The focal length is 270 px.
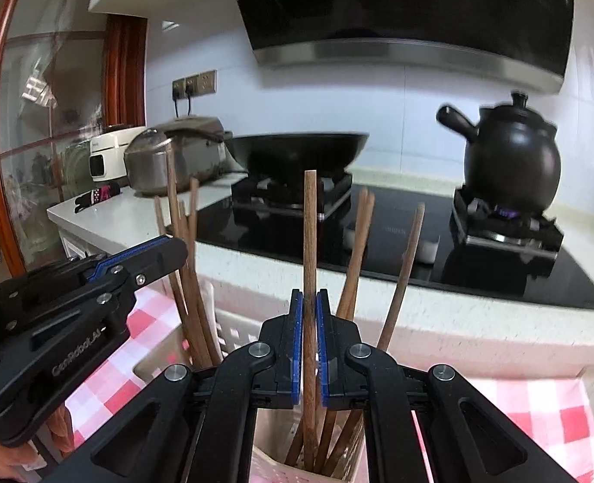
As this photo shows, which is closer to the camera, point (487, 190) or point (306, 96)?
point (487, 190)

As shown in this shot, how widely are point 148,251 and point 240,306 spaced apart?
0.702 feet

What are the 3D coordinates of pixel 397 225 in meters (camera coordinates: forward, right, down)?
(0.459, 0.181, -0.029)

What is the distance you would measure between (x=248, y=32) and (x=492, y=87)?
2.355 feet

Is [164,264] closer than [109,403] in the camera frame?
Yes

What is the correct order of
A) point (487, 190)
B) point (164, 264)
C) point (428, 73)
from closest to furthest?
point (164, 264) → point (487, 190) → point (428, 73)

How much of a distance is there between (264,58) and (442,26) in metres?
0.514

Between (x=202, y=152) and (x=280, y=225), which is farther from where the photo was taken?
(x=202, y=152)

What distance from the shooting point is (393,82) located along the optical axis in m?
0.630

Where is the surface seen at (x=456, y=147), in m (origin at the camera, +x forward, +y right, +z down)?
(0.634, 0.457, -0.268)

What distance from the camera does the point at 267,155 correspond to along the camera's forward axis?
461 millimetres

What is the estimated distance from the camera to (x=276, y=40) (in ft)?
1.940

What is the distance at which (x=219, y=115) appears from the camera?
89.8 centimetres

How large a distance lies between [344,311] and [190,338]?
116 millimetres

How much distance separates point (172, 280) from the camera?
0.176 m

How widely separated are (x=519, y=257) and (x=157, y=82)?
55.85 inches

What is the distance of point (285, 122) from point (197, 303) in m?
0.765

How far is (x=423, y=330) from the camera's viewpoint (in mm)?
236

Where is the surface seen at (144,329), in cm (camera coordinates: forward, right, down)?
(36.0, -24.4, 14.2)

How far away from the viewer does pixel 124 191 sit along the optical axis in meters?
0.791

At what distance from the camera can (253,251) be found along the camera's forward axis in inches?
15.19

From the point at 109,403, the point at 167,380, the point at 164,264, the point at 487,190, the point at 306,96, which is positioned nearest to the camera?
the point at 167,380

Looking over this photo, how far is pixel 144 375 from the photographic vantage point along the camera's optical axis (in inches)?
5.41
